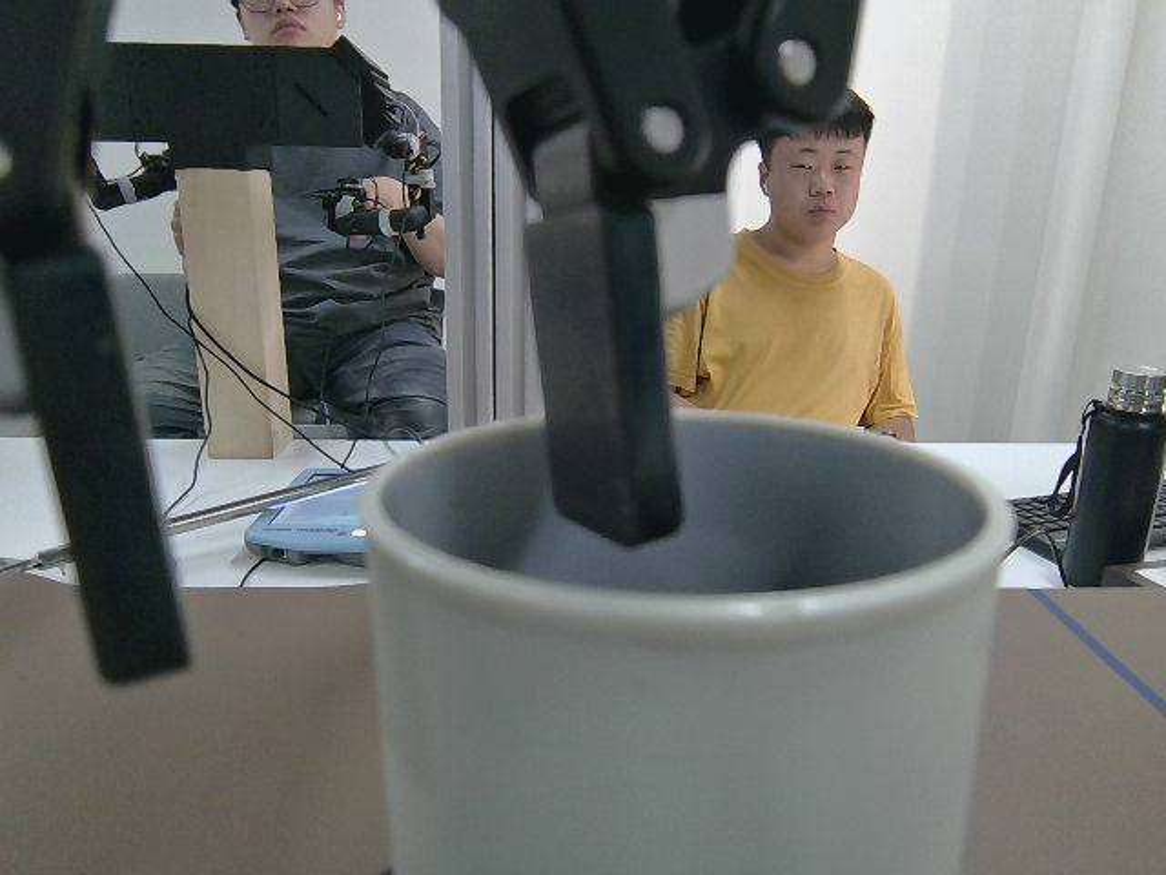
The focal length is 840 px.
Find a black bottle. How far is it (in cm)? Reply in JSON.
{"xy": [1119, 482], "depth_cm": 81.2}
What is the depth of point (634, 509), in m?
0.112
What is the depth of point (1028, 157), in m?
2.301
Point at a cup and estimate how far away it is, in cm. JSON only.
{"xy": [742, 693], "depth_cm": 8.2}
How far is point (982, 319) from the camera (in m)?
2.555
